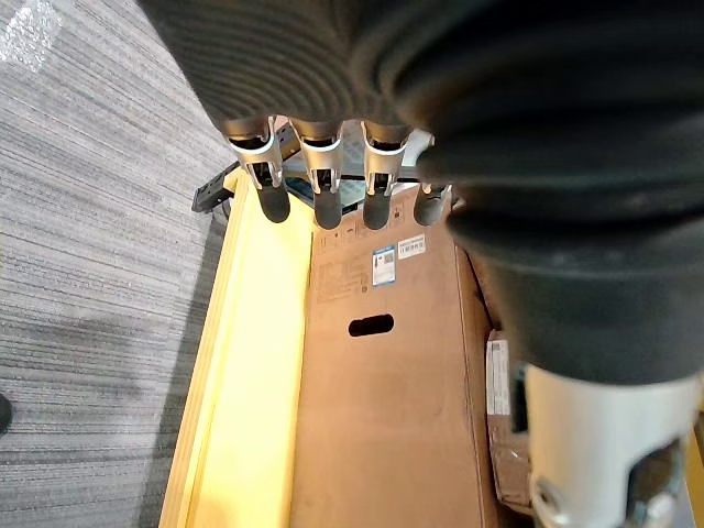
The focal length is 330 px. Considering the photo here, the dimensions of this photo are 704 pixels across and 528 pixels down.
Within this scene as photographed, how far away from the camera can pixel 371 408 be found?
443mm

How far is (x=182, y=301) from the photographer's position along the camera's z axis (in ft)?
1.987

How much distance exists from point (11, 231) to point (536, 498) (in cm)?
64.6

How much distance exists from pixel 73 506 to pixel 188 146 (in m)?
0.619

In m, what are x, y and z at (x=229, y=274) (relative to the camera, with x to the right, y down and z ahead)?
(-0.202, 0.000, 0.505)

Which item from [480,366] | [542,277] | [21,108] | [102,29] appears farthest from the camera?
[102,29]

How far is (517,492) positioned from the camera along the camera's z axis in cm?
34.0

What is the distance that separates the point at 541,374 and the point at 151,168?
0.726 m

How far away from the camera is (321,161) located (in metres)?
0.138

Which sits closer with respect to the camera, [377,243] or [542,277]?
[542,277]

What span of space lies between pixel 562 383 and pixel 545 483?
24 mm

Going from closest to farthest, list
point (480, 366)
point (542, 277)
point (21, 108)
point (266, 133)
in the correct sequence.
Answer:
1. point (542, 277)
2. point (266, 133)
3. point (480, 366)
4. point (21, 108)

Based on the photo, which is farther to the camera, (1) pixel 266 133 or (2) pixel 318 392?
(2) pixel 318 392

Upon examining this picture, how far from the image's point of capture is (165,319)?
0.577 meters

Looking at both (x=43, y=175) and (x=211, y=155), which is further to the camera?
(x=211, y=155)

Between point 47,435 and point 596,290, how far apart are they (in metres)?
0.632

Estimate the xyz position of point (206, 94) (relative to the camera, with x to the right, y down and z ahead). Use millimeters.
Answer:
(-36, -42, 78)

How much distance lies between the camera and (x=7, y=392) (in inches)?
16.29

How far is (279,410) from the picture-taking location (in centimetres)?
49.9

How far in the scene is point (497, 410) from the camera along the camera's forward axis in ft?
1.238

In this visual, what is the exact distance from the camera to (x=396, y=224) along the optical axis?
1.718 ft

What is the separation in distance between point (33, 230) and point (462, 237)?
2.078 ft

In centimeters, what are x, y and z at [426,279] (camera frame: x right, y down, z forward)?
(8.8, 0.7, 45.8)
